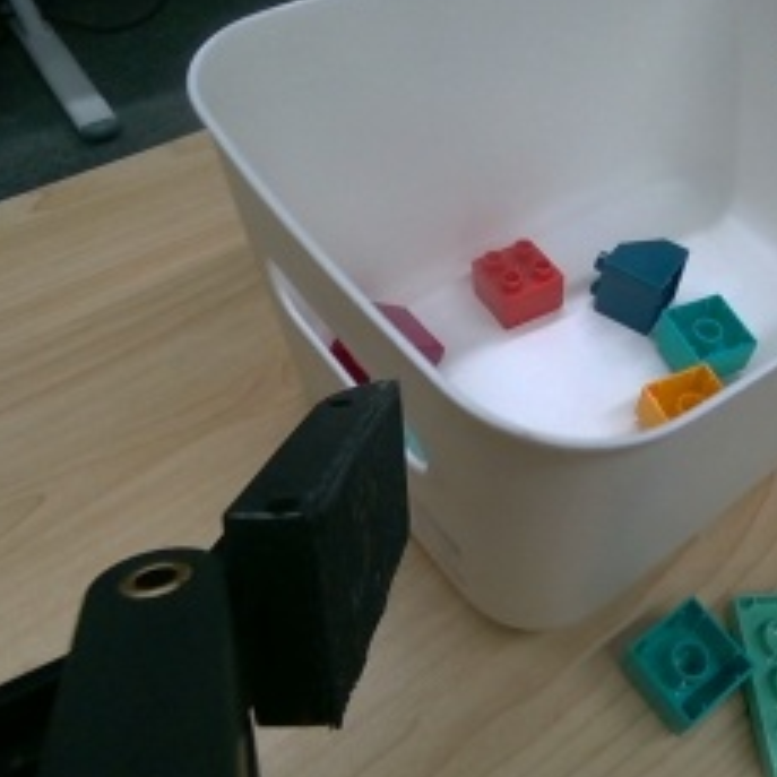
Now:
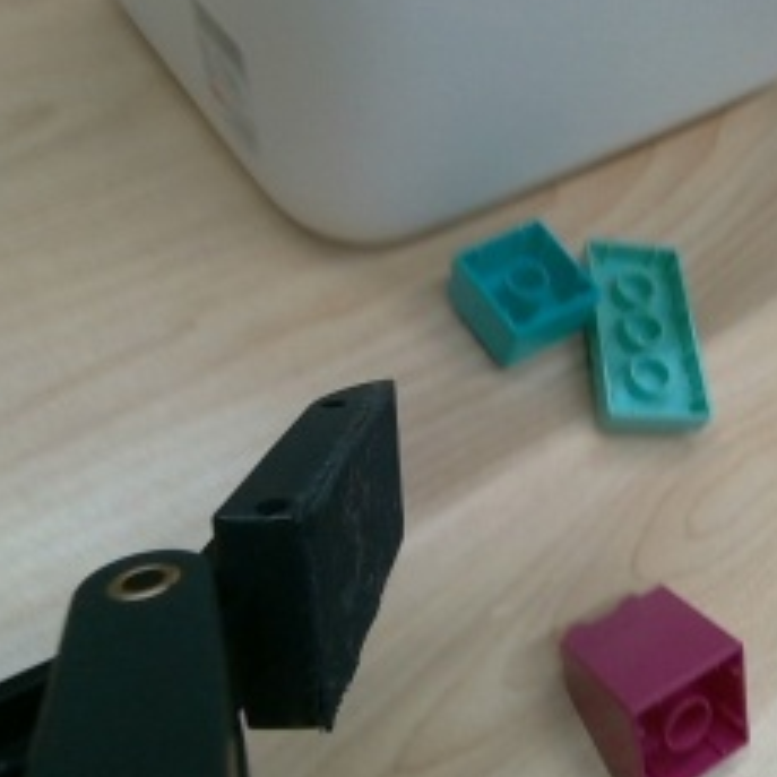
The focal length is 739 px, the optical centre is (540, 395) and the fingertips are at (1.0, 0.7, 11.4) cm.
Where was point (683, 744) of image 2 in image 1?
out of view
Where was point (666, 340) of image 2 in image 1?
out of view
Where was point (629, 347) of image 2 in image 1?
out of view
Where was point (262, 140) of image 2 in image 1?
[463, 550]
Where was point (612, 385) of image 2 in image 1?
[772, 739]
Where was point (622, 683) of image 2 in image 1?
out of view
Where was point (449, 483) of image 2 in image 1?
out of view
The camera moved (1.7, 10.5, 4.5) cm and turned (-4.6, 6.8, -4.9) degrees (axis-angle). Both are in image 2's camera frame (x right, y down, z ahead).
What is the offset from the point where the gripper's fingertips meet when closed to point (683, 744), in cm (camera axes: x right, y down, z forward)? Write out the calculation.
Match in image 1: out of view, so can't triangulate
Depth ~ 16.2 cm
Right of the camera = (x - centre x) * depth / focal length = (683 - 540) * 16.2 / 739 = 3.1 cm
Down from the camera = (y - centre y) * depth / focal length = (744 - 395) * 16.2 / 739 = 7.7 cm
Offset = (right, down, depth) - fingertips = (3.1, 7.7, 16.2) - (1.0, 0.7, 11.4) = (2.1, 7.0, 4.8) cm
Between the fingers? no
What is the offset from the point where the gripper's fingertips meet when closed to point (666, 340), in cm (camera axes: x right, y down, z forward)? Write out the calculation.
Match in image 1: out of view, so can't triangulate
Depth ~ 23.1 cm
Right of the camera = (x - centre x) * depth / focal length = (666 - 540) * 23.1 / 739 = 3.9 cm
Down from the camera = (y - centre y) * depth / focal length = (340 - 395) * 23.1 / 739 = -1.7 cm
Offset = (right, down, depth) - fingertips = (3.9, -1.7, 23.1) - (1.0, 0.7, 11.4) = (2.9, -2.4, 11.7) cm
Between the fingers? no
